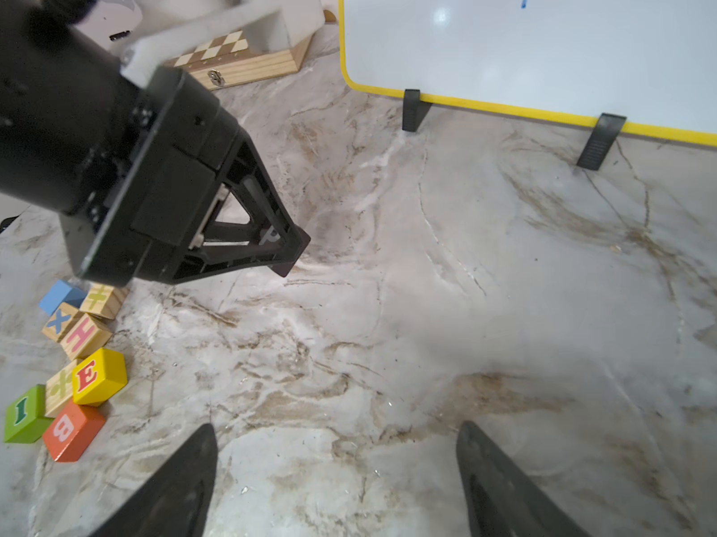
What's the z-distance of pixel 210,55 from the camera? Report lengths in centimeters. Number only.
39.7

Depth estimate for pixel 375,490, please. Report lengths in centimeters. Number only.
15.8

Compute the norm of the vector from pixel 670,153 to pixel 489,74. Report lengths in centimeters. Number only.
12.4

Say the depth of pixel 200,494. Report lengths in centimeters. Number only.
8.1

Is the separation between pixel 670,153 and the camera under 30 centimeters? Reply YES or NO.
YES

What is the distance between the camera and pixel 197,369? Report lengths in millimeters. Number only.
215

